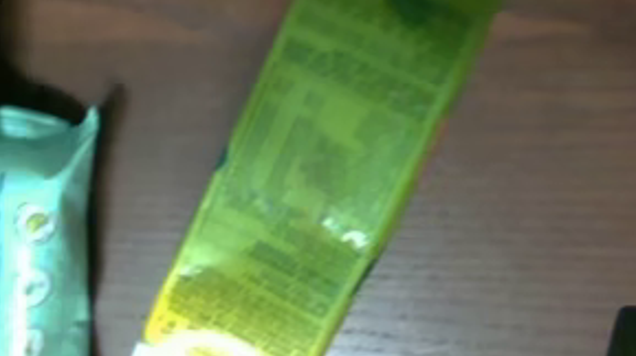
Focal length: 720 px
- estimated 3D distance, the spot at pixel (x=318, y=185) to the spot at pixel (x=465, y=269): 0.074 metres
- estimated 3D distance, the spot at pixel (x=273, y=113) to the spot at pixel (x=221, y=207): 0.025 metres
- estimated 3D distance, the spot at pixel (x=122, y=91) to the spot at pixel (x=630, y=36): 0.145 metres
- camera-to-spot at pixel (x=273, y=113) distance: 0.155 metres
- farther item, the spot at pixel (x=122, y=91) vs the spot at pixel (x=318, y=185): the spot at pixel (x=122, y=91)
- farther from viewpoint the spot at pixel (x=630, y=36) vs the spot at pixel (x=221, y=207): the spot at pixel (x=630, y=36)
